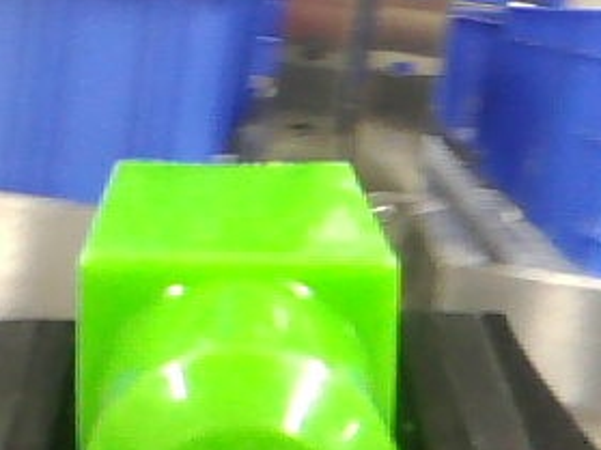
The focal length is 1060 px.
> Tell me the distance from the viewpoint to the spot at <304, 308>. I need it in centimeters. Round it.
10
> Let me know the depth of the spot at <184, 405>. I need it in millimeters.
90
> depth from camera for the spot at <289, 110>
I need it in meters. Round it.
0.63
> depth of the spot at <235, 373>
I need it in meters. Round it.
0.09
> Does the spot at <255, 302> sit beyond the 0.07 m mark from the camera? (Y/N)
Y.
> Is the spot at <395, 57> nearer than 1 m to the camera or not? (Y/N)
Y.
